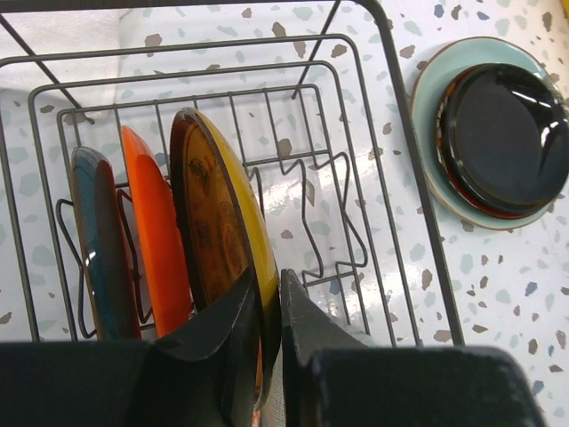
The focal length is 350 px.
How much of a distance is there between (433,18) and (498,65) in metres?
0.088

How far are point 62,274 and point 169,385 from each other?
0.856ft

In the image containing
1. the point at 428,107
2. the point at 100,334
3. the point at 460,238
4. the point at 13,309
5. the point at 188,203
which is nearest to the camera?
the point at 100,334

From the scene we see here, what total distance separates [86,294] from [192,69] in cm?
20.8

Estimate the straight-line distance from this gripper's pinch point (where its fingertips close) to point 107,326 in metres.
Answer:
0.080

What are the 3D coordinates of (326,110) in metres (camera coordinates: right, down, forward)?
(0.035, -0.101, 0.332)

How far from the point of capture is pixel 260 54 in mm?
321

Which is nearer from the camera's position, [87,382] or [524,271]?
[87,382]

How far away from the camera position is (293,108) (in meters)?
0.324

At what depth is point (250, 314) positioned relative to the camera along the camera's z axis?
0.103m

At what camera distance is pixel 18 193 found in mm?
266

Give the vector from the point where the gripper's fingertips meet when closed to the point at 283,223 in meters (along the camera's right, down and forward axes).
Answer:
(0.002, -0.018, 0.165)

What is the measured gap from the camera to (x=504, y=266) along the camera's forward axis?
1.196 feet

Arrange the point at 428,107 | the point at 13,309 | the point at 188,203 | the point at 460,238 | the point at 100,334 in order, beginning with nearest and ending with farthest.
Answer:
the point at 100,334, the point at 188,203, the point at 13,309, the point at 428,107, the point at 460,238

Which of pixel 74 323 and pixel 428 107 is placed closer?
pixel 74 323

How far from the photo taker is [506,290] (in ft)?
1.190

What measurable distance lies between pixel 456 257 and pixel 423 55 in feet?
0.701

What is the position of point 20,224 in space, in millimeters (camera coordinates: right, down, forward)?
(-208, 6, 265)

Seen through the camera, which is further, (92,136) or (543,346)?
(543,346)

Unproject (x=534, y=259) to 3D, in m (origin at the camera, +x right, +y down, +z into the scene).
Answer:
(0.267, 0.047, 0.375)

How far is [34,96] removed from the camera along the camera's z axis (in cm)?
22.9

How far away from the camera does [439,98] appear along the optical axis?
1.095 feet

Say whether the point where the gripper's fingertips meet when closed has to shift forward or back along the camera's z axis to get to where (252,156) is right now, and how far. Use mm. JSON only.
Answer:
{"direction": "forward", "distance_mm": 163}

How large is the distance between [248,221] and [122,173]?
208 mm

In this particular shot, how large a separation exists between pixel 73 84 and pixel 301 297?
0.228 metres

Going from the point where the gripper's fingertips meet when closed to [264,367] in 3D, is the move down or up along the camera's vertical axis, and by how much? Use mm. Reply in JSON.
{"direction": "down", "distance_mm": 28}

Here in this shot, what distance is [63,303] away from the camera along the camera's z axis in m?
0.267
